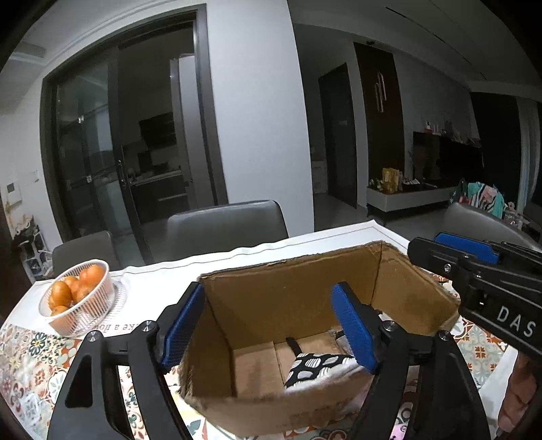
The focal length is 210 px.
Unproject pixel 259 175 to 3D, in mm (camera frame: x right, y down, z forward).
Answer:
(-54, -354, 1312)

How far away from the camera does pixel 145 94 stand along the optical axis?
7.944 ft

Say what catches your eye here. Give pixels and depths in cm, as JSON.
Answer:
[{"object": "black-and-white patterned pouch", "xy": [315, 367], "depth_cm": 19.6}, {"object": "open cardboard box", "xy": [298, 297], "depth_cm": 24.3}]

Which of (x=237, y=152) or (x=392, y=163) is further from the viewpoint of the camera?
(x=392, y=163)

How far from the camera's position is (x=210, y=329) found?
0.662 feet

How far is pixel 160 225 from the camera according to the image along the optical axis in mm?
2880

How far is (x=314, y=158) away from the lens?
3.384 meters

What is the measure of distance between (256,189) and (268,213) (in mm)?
773

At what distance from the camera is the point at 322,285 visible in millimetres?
241

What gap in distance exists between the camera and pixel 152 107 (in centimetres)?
255.1

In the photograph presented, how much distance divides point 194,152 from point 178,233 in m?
0.951

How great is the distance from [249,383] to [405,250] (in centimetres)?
47.1

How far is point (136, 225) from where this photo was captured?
1343 millimetres

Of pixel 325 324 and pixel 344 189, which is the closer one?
pixel 325 324

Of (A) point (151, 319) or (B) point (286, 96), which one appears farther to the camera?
(B) point (286, 96)

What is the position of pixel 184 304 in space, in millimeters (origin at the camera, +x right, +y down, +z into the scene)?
(-41, 36, 93)

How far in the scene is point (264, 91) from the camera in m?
1.103

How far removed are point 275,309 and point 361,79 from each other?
266.7 cm
